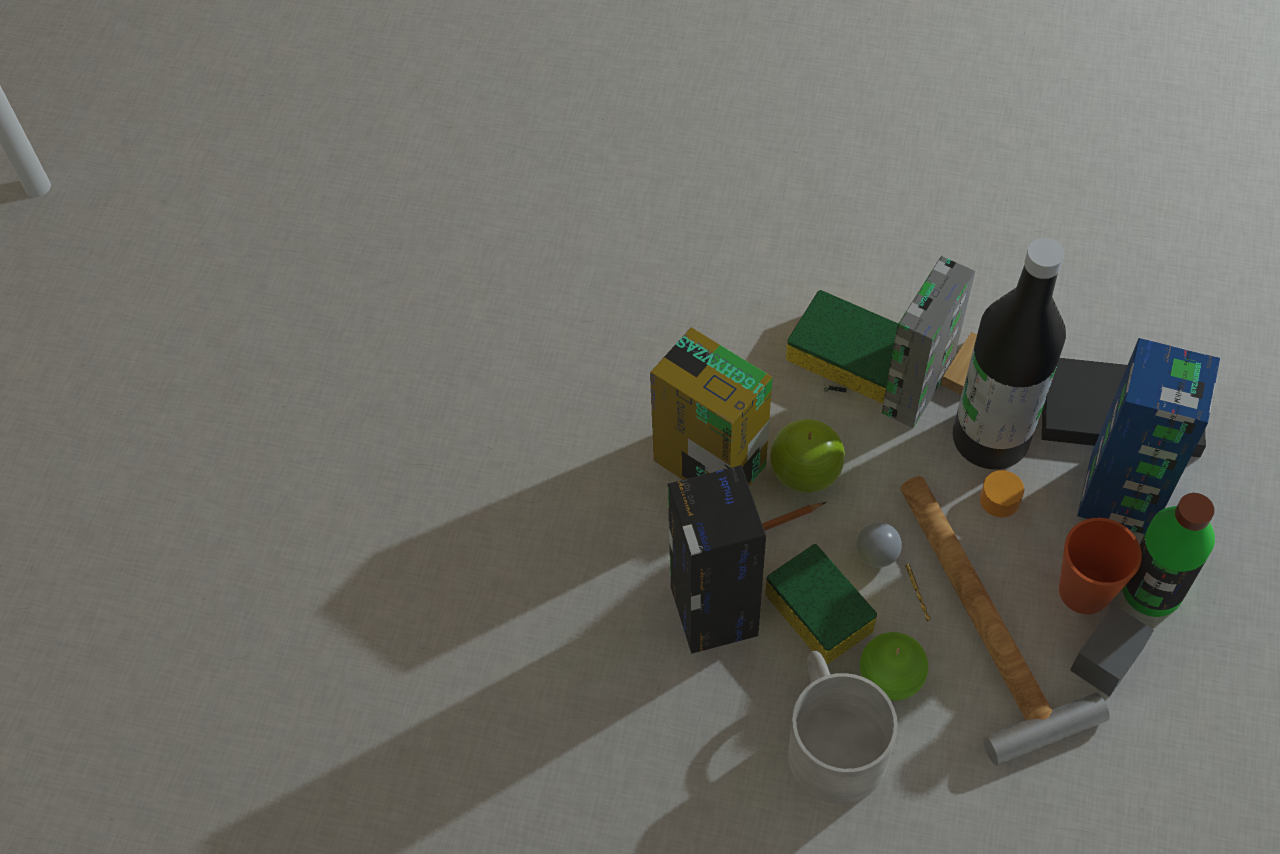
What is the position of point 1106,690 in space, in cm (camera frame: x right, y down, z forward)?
(41.9, 23.7, 151.3)

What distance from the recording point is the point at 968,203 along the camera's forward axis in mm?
1808

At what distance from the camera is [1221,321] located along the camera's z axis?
5.647ft

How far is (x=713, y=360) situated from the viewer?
152.1 centimetres

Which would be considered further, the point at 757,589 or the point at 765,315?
the point at 765,315

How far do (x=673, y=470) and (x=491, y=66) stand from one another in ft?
1.886

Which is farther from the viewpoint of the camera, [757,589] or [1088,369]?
[1088,369]

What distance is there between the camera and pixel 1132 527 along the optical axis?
1.596 meters

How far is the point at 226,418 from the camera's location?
66.74 inches

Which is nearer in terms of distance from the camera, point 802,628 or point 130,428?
point 802,628

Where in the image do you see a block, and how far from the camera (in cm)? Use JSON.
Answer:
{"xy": [1111, 650], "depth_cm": 149.6}

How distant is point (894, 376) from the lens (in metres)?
1.612

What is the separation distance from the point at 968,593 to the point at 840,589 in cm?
12.0

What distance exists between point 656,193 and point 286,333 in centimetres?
42.3

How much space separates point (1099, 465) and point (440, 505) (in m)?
0.621

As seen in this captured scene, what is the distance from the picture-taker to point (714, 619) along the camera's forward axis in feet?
4.913

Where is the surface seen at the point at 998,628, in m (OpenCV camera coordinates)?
(0.325, 0.183, 1.527)

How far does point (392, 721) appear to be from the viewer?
1.525 m

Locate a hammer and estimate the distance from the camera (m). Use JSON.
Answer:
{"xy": [1000, 644], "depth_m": 1.520}
